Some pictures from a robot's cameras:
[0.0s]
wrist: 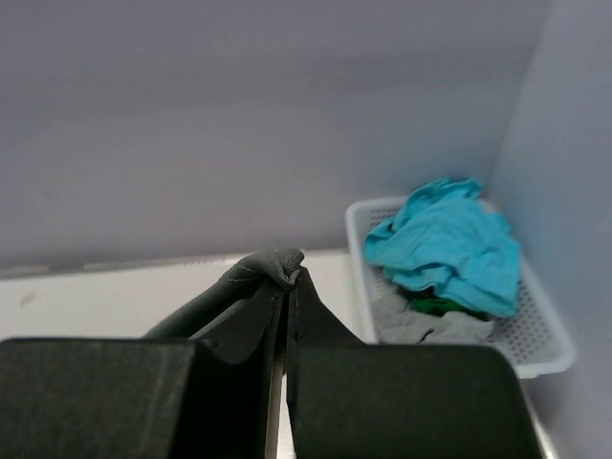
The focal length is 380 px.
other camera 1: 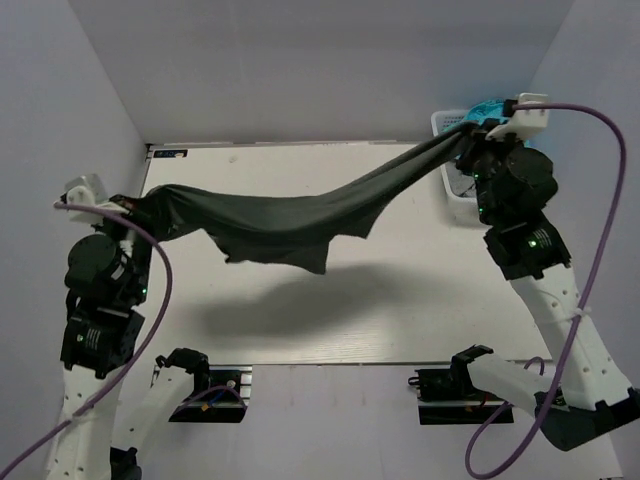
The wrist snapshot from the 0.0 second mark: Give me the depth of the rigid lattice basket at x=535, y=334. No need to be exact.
53 centimetres

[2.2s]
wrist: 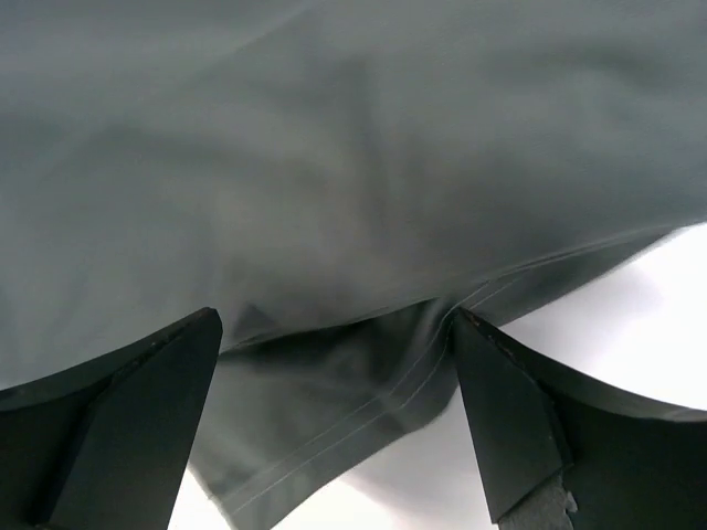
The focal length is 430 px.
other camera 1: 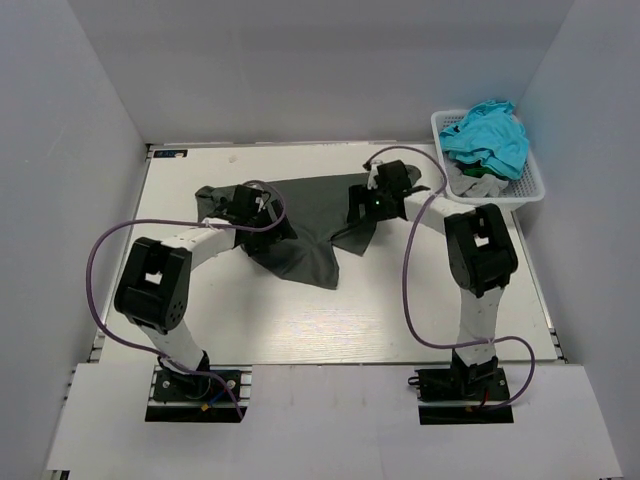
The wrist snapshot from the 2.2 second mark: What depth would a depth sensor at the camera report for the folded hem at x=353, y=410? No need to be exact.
17 centimetres

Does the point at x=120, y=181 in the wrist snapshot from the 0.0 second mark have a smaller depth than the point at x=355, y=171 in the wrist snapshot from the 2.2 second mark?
no

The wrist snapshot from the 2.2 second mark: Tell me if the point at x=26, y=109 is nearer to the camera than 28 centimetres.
yes

